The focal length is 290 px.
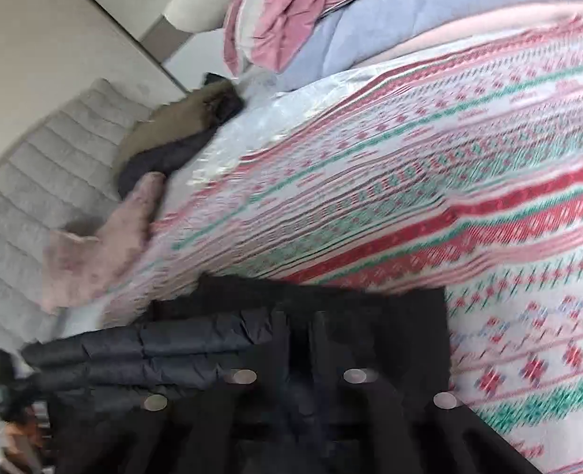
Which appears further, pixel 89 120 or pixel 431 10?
pixel 89 120

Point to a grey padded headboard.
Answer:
(16, 197)

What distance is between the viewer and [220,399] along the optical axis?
0.066 m

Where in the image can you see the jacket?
[167, 353]

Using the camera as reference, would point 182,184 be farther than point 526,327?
Yes

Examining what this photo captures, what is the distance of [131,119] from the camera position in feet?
4.524

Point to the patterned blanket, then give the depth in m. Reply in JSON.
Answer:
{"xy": [488, 207], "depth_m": 0.195}

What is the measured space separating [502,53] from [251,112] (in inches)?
24.03

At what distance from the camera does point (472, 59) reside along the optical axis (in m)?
0.304

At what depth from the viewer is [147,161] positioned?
2.863 ft

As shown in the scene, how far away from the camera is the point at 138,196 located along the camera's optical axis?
763 millimetres

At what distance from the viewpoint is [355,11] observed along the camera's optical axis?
376 millimetres

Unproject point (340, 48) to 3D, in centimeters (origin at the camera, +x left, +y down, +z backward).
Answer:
(-8.6, -33.6, -43.3)

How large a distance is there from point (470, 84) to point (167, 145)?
2.795 ft

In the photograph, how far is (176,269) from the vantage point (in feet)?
1.554

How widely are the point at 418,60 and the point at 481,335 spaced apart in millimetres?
424

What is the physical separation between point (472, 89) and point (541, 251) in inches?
9.70

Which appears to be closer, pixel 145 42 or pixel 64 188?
pixel 64 188

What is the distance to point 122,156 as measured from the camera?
0.968 metres

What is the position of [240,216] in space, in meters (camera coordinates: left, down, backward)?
(0.076, -0.030, -0.431)
